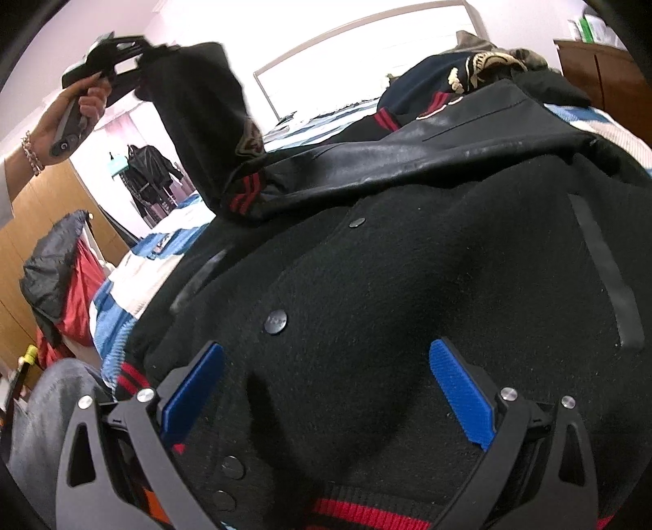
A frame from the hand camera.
How far off is pixel x=309, y=420 from whoever took this picture?
Answer: 0.097 m.
Which of the two, pixel x=156, y=132 or pixel x=272, y=280, is further from the camera?
Answer: Pixel x=156, y=132.
What's the distance from my viewpoint to pixel x=460, y=362?
Answer: 0.082 m.
Say the depth of pixel x=310, y=62.
Answer: 1.391 m.
Estimate the camera's range to pixel x=280, y=315.
Answer: 0.136 m.
how far away is pixel x=280, y=315 from pixel x=272, y=280
Answer: 0.054 m.
